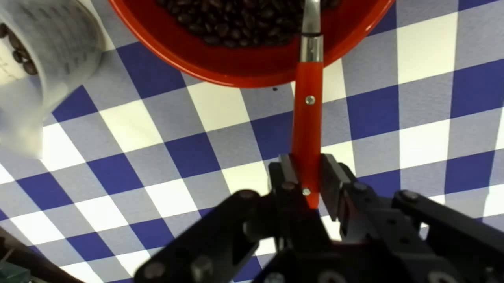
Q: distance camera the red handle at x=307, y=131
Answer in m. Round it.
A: Approximately 0.16 m.
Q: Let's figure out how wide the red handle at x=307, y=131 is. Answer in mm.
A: Approximately 15 mm.
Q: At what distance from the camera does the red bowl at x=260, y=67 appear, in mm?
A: Approximately 180 mm.
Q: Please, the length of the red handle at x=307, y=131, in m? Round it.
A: Approximately 0.07 m.
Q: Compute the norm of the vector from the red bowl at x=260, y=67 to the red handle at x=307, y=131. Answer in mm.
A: Approximately 54 mm.
